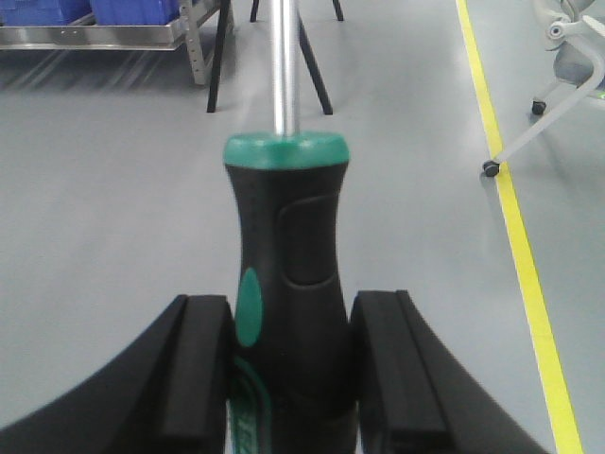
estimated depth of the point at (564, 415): 107.6 cm
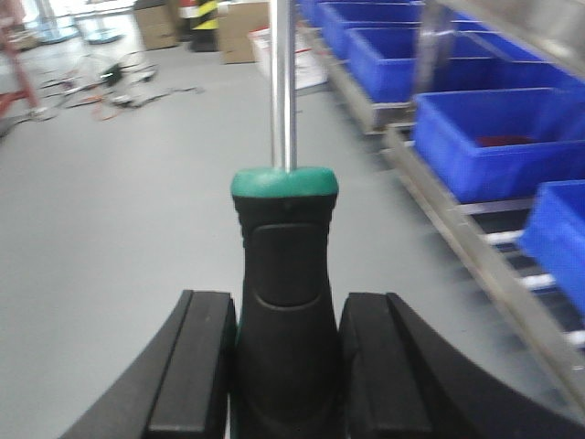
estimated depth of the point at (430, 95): 136.6 cm
